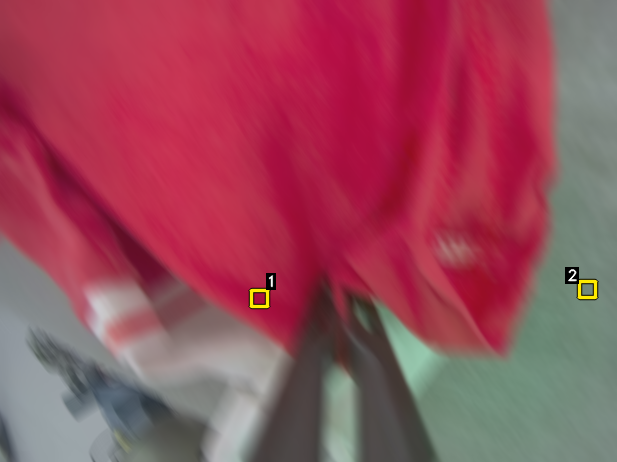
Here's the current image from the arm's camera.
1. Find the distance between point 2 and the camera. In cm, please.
8.0
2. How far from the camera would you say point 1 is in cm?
10.1
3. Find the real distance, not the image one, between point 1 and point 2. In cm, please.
9.4
